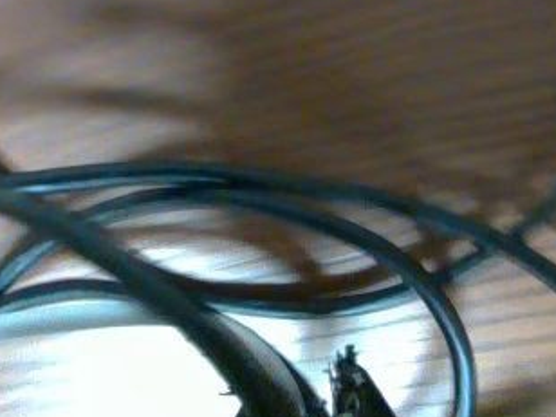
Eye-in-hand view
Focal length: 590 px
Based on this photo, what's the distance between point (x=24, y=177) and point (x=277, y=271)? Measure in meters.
As the crow flies, point (x=24, y=177) to point (x=277, y=271) is 0.059 m.
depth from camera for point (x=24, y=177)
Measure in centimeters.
From where the picture was taken, point (x=24, y=177) is about 12.8 cm away.
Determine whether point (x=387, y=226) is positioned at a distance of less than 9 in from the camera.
Yes
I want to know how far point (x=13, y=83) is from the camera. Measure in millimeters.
The depth of point (x=13, y=83) is 128 mm.
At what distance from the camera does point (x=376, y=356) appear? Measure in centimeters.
Point (x=376, y=356) has a depth from the camera of 13.6 cm.
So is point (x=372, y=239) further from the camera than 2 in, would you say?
Yes
